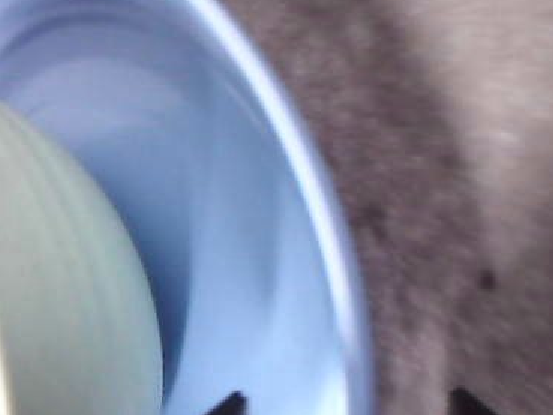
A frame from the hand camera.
From the camera's point of view, is the surface at [108, 179] or the surface at [324, 339] farther away? Tell me briefly.
Probably the surface at [108, 179].
what depth is the surface at [436, 208] at
Report lengths in m. Tell me briefly.
The depth is 0.125m.
Would you say the surface at [153, 286] is behind the surface at [432, 80], depth-wise, from the camera's view?
yes
I'd like the distance from the camera to the blue plate at [303, 268]. Report lengths in m. Tell me briefly.
Close to 0.131m.
If I'm looking through this camera, how far away is the surface at [543, 15]? Report lengths in m. Tell me briefly.
Roughly 0.112m from the viewpoint.
For this image, determine the depth of the surface at [505, 110]. Report lengths in m. Tell me briefly.
Estimated at 0.116m.
